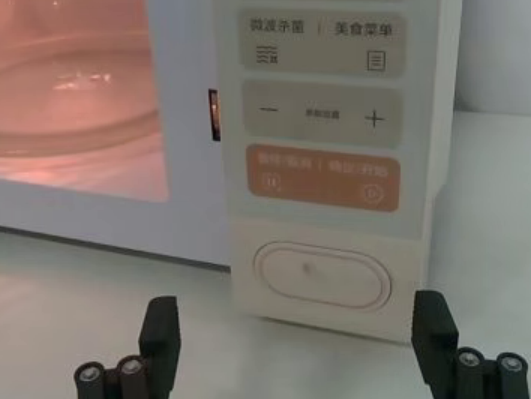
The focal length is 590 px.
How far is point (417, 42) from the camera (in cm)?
19.7
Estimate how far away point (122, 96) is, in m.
0.433
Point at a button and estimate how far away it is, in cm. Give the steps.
Position in the image: (326, 276)
Opposite edges: (256, 263), (390, 287)
Apparent span = sqrt((390 - 256)^2 + (287 - 263)^2) = 136 px
True span ≈ 5.7 cm
Depth = focal length * true span / apparent span = 590 * 5.7 / 136 = 24.7 cm
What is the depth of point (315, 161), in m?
0.226
